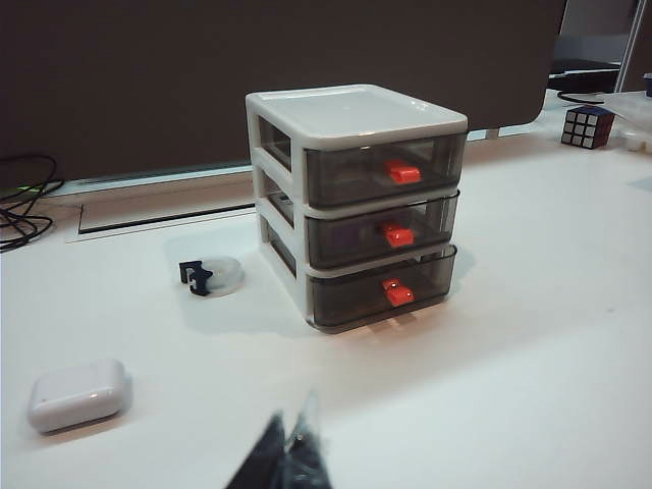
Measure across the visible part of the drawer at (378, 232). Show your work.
Real span: about 11.7 cm
Opposite edges: (309, 245), (453, 219)
Span in the image = sqrt((453 - 309)^2 + (245 - 219)^2) = 146 px
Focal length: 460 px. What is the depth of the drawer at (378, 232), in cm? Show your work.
Depth = focal length * real span / span in the image = 460 * 11.7 / 146 = 36.9 cm
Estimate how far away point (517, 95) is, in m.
0.811
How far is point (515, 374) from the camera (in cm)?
33.1
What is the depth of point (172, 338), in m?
0.364
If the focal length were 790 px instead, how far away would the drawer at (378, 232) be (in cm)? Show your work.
Depth = focal length * real span / span in the image = 790 * 11.7 / 146 = 63.3 cm
